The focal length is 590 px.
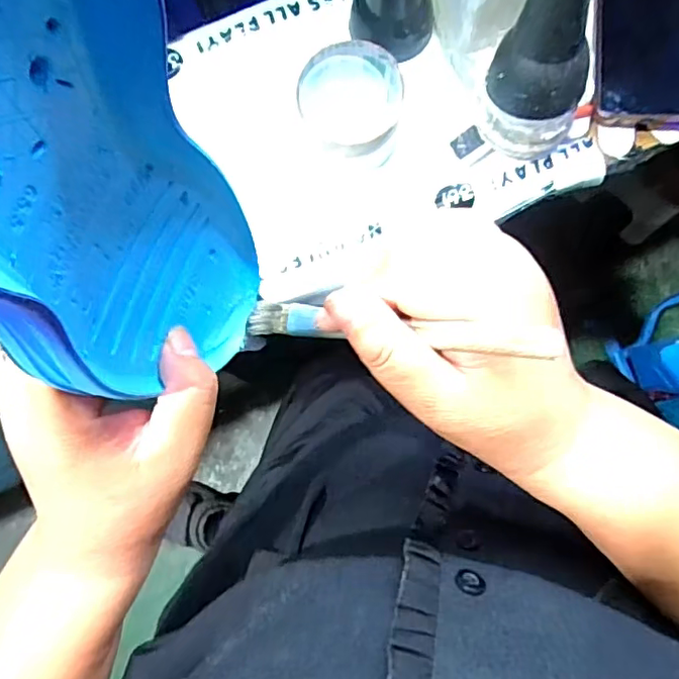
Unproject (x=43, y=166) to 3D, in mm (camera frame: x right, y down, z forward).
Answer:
(-72, -42, 142)

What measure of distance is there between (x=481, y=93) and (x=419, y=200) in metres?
0.093

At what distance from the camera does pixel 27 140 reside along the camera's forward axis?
5.27 inches

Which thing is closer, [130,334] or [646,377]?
[130,334]

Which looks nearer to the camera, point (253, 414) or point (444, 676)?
point (444, 676)

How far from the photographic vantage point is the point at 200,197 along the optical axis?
9.26 inches

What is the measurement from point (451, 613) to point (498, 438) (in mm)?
68

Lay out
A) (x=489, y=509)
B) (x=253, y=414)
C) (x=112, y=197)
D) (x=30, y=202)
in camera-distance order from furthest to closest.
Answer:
(x=253, y=414) > (x=489, y=509) > (x=112, y=197) > (x=30, y=202)

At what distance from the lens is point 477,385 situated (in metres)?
0.219

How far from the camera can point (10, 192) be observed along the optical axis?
0.439ft

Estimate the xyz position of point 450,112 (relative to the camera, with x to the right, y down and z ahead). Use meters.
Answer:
(0.091, -0.187, 0.482)

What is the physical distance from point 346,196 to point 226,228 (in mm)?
242

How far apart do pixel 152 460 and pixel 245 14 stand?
42.2 centimetres

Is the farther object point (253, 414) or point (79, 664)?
point (253, 414)

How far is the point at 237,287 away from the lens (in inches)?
11.30

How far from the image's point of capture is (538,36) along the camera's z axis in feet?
1.285

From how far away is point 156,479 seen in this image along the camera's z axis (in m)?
0.236

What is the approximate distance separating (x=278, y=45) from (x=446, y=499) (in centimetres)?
40.0

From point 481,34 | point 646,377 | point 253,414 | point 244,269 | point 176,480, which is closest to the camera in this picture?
point 176,480

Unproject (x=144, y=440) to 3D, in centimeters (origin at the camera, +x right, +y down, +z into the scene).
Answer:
(-7.9, 4.1, 23.9)

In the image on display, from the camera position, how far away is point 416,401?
224 millimetres

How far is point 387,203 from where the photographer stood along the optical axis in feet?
1.585
